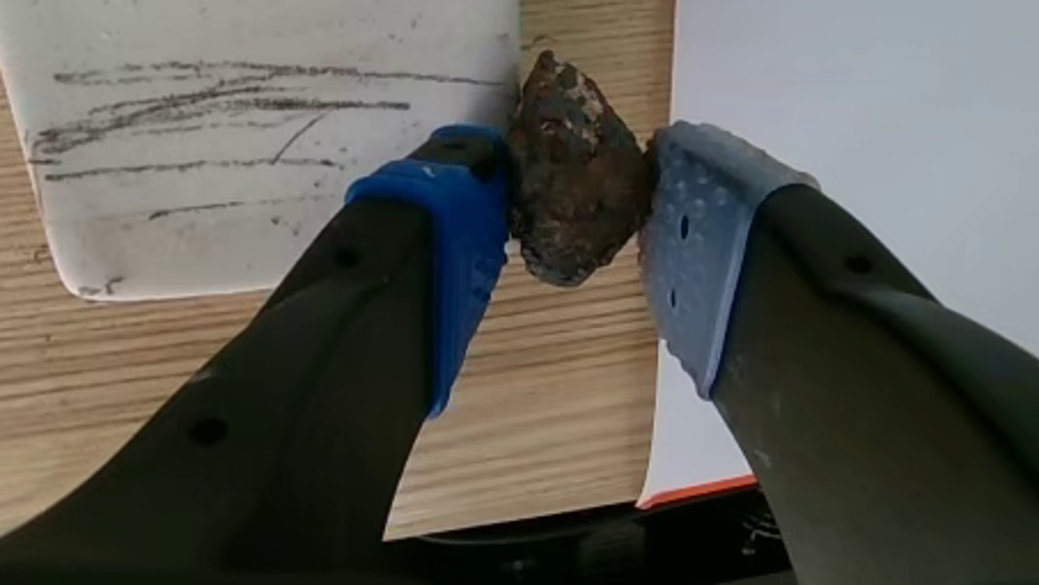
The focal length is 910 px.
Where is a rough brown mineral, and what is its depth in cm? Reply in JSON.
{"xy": [581, 168], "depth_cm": 13.1}
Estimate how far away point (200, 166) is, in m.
0.108
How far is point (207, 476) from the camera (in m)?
0.077
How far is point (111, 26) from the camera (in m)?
0.099
